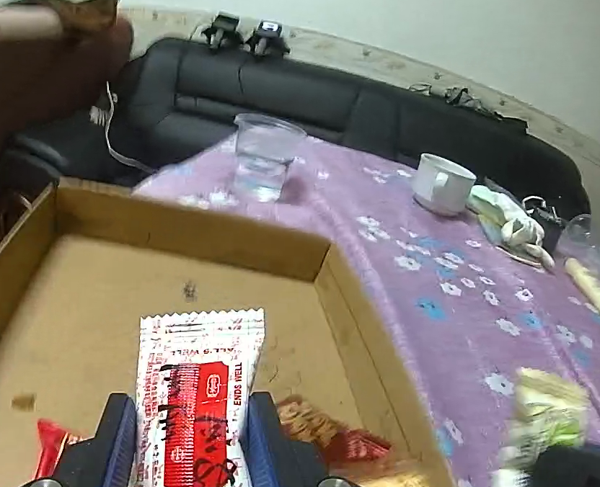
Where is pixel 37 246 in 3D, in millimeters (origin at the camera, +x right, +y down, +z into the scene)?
(-159, -1, 239)

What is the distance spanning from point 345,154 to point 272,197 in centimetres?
32.2

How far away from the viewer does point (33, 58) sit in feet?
3.598

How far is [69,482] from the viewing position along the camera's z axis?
0.071 meters

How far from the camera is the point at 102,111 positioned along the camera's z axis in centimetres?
142.5

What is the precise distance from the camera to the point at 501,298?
41.6cm

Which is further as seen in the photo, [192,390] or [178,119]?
[178,119]

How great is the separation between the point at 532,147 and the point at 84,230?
171.8cm

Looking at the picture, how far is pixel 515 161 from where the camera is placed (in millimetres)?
1556

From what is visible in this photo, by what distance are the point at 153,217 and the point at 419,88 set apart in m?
1.656

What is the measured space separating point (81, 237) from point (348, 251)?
21.8 cm

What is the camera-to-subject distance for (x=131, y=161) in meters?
1.384

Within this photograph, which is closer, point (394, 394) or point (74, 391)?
point (74, 391)

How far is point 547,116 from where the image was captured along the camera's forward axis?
5.424 ft

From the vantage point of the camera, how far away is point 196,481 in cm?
9.8

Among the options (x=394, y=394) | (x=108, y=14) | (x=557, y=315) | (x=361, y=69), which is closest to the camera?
(x=394, y=394)

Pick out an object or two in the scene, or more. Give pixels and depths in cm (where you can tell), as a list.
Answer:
- purple flowered cloth (499, 323): 37.2 cm
- clear plastic cup (268, 157)
- open cardboard box (189, 229): 30.0 cm
- white mug (441, 182): 56.8 cm

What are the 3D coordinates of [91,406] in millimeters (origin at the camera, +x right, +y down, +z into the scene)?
(-89, 71, 168)
